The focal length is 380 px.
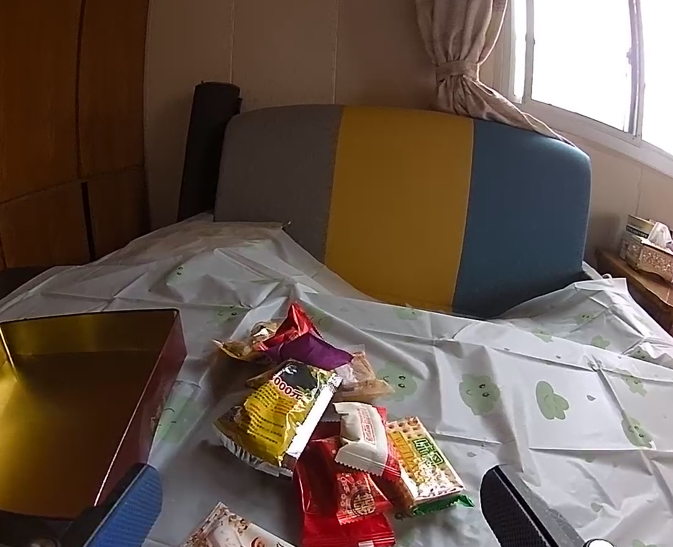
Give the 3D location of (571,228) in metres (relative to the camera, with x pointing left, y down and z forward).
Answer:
(-0.657, -0.159, 0.930)

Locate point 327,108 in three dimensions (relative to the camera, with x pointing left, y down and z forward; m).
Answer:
(0.022, -0.505, 1.084)

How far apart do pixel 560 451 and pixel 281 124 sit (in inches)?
42.63

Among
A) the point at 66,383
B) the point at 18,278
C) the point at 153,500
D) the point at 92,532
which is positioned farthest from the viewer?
the point at 18,278

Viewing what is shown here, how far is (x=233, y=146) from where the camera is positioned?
1133 millimetres

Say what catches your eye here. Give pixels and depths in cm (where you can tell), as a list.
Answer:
- purple wrapper (316,351): 31.8 cm
- green-edged cracker pack (426,467): 24.9 cm
- yellow bag (279,410): 26.8 cm
- red packet (341,505): 20.4 cm
- tissue box (649,247)

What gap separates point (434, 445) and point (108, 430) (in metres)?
0.281

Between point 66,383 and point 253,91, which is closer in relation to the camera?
point 66,383

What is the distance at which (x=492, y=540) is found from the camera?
202 millimetres

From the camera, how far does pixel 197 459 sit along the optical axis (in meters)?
0.256

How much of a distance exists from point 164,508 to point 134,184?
149.6 cm

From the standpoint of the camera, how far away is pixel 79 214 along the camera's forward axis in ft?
3.666

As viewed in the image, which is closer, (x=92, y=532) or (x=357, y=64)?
(x=92, y=532)

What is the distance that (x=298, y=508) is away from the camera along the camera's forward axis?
21.2 centimetres

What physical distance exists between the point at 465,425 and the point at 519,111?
988 mm

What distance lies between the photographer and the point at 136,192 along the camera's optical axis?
4.669 ft

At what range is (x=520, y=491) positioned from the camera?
77 mm

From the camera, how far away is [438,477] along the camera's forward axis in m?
0.240
